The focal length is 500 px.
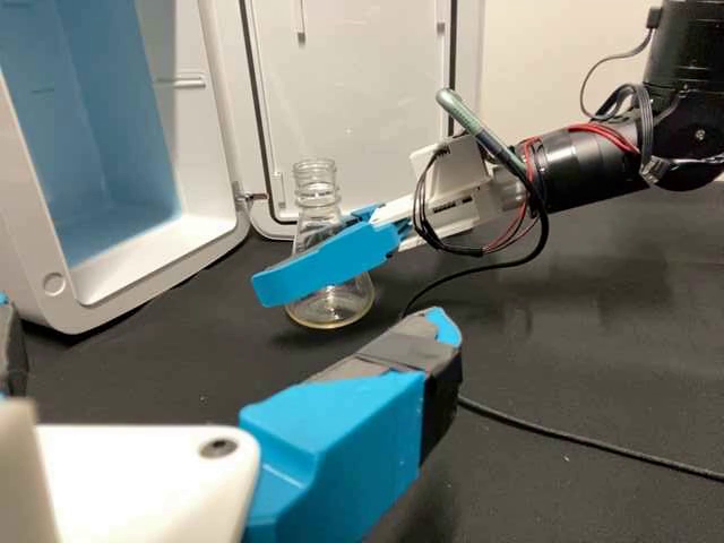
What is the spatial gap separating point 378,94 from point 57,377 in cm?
38.5

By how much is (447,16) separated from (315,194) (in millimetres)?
238

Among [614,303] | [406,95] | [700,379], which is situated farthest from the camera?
[406,95]

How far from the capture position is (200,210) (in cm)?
60.4

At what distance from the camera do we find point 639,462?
0.276 m

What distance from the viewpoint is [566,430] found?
301mm

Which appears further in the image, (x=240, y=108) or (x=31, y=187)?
(x=240, y=108)

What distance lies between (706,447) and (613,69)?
54.2 cm

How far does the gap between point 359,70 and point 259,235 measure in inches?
9.08

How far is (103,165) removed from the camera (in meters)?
0.660

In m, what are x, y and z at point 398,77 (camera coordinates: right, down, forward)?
(0.040, -0.197, 0.512)

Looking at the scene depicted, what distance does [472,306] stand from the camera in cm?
43.7

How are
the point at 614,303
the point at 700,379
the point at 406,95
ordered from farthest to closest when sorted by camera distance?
the point at 406,95 → the point at 614,303 → the point at 700,379

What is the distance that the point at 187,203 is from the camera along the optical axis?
608 millimetres

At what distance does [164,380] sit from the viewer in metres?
0.372

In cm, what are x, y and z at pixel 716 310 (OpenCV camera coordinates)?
(28.2, 2.9, 40.6)

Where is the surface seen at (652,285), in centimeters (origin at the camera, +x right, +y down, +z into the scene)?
(25.5, 1.1, 44.7)

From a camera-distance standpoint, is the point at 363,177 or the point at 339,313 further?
the point at 363,177

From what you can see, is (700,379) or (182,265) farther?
(182,265)

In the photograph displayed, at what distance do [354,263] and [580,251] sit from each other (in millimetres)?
273

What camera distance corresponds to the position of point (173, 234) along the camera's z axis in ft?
1.888

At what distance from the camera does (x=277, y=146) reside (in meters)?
0.554

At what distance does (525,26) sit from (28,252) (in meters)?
0.638
